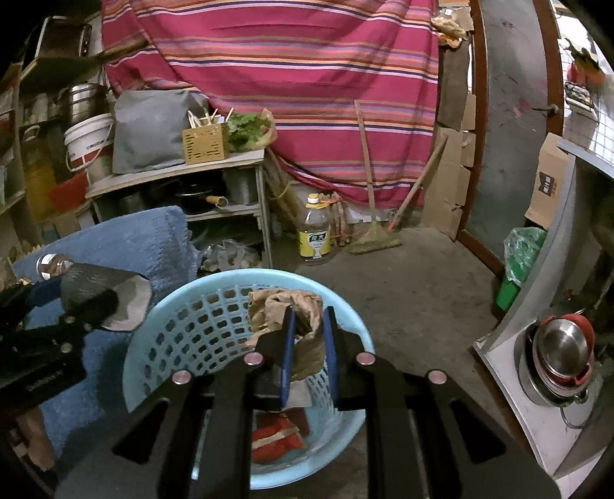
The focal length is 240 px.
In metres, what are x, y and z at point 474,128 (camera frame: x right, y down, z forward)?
(0.967, -0.716, 0.975)

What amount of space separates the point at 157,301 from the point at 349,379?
0.308 metres

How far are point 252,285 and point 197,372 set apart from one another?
6.34 inches

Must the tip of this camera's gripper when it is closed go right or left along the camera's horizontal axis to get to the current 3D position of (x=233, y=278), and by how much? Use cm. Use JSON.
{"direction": "left", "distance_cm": 9.7}

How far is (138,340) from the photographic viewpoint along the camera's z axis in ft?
0.628

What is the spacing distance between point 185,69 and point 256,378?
4.256ft

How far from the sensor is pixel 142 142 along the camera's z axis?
685mm

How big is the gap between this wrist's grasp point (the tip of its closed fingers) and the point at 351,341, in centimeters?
4.2

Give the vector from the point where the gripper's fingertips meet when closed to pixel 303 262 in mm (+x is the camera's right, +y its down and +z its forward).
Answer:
(-23, 15, 1045)

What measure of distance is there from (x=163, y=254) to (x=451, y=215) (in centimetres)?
156.0

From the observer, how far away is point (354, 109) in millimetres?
1088

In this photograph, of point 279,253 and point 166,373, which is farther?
point 279,253

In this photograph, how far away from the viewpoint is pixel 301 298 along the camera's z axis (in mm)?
132

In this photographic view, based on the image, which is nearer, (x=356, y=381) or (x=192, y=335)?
(x=356, y=381)

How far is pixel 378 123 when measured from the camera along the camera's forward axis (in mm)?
1122

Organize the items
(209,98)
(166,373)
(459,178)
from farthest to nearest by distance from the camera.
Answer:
(459,178) > (209,98) > (166,373)

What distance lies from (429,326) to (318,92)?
3.915 feet

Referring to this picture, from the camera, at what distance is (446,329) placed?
2.635ft

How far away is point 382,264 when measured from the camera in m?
1.163

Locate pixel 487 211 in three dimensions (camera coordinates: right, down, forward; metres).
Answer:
(1.037, -0.232, 1.063)

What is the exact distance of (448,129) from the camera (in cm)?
114.3

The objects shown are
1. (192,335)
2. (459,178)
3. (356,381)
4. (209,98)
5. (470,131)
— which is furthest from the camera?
(459,178)

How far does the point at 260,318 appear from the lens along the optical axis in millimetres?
129

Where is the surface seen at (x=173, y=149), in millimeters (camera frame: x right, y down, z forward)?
(-503, -381, 721)

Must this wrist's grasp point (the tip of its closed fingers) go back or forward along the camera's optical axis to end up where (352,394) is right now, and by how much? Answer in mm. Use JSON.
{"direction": "back", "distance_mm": 66}

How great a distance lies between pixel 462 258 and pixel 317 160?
1018mm
